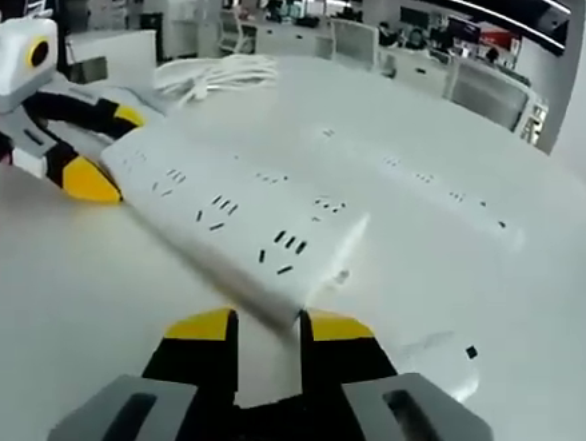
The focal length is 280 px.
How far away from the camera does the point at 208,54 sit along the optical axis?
3.09m

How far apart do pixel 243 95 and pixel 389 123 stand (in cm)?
23.1

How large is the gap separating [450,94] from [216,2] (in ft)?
10.55

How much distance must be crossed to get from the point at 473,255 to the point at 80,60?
2164mm

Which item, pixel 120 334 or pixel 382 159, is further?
pixel 382 159

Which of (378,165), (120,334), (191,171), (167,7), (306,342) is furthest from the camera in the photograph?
(167,7)

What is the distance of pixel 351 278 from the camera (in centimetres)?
17.5

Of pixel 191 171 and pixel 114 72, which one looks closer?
pixel 191 171

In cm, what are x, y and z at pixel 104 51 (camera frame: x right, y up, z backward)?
(-126.6, 112.2, -133.7)

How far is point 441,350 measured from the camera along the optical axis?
14.2cm

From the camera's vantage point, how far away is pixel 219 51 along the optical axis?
2.94 m

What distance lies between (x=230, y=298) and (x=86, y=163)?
0.472 feet

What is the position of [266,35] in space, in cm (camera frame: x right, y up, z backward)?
(-23.9, 185.1, -239.1)

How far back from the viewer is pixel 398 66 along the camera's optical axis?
6.179 feet

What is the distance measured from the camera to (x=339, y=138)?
326 millimetres

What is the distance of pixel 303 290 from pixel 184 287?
7.1cm

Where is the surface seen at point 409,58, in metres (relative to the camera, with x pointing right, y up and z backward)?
(0.951, 1.242, -1.824)

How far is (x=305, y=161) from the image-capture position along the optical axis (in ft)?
0.89

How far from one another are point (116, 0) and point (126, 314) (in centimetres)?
584.6

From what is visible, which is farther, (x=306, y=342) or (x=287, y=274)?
(x=287, y=274)

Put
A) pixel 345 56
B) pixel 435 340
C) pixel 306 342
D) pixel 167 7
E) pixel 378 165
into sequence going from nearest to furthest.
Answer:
pixel 306 342
pixel 435 340
pixel 378 165
pixel 345 56
pixel 167 7

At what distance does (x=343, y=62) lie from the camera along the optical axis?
6.480 ft

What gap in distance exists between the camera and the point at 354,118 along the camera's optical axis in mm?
390
